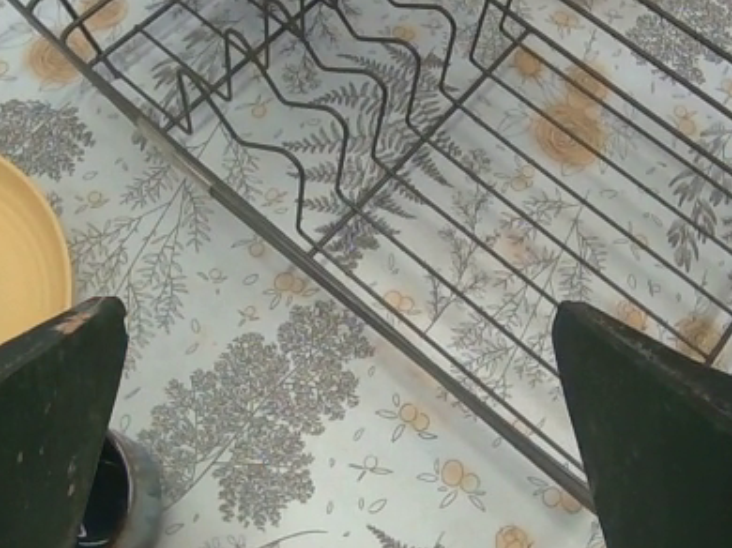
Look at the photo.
Identify whichever of the point at (618, 455) and the point at (143, 158) lies farther from the camera. Answer: The point at (143, 158).
Now find how far the point at (252, 220) is from the point at (226, 443). Roughly is fine. Spell it out. Answer: Eleven centimetres.
depth of the point at (226, 443)
Roughly is fine. Spell it out. Answer: Thirty-seven centimetres.
How much distance separates the camera from the point at (233, 55)? Roughly is fine. Spell it out. Answer: Forty-five centimetres.
I want to know how far the point at (252, 220) is from the camera. Roughly is fine. Spell it out. Answer: Thirty-seven centimetres.
Depth reading at the point at (702, 141)? Roughly is fine. Spell it out. Answer: Forty-six centimetres.
Depth to the point at (646, 323), please. Roughly is fine. Spell it out. Answer: Forty-one centimetres.
How far would I have to move to get from the point at (702, 141) to the point at (618, 455) in a straight line? Roughly is fine. Spell it out. Answer: Thirty-nine centimetres.
